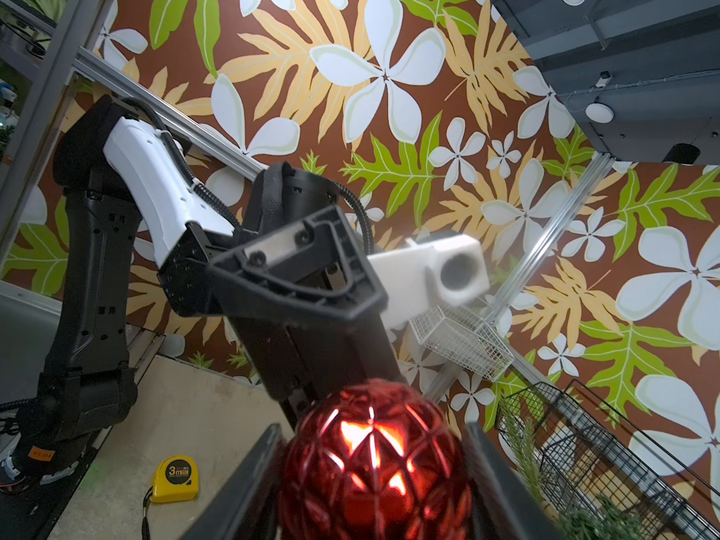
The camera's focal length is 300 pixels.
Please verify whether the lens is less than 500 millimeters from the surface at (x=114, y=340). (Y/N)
Y

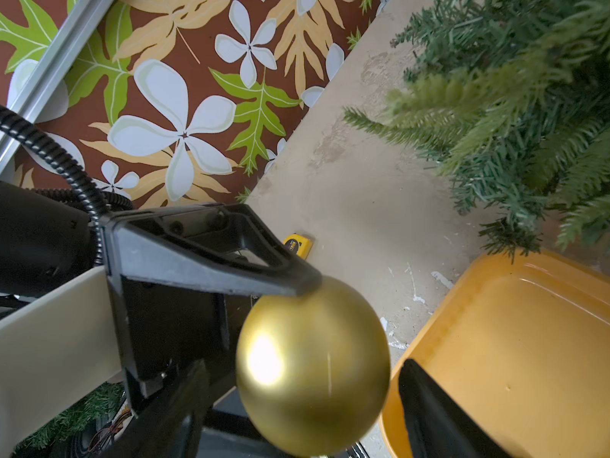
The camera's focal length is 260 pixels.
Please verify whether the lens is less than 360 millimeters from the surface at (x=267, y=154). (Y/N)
N

